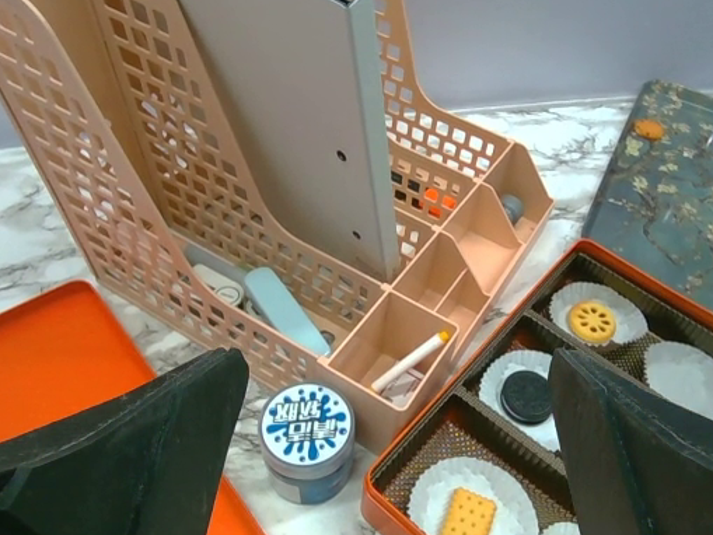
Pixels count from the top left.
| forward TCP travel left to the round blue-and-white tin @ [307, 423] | 8.8 cm |
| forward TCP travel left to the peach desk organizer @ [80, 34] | 30.1 cm |
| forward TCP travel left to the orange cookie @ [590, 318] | 23.6 cm |
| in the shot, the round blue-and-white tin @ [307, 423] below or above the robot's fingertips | below |
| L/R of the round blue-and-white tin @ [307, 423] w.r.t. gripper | left |
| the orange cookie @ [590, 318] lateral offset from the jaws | 17.0 cm to the right |
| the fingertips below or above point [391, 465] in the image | above |
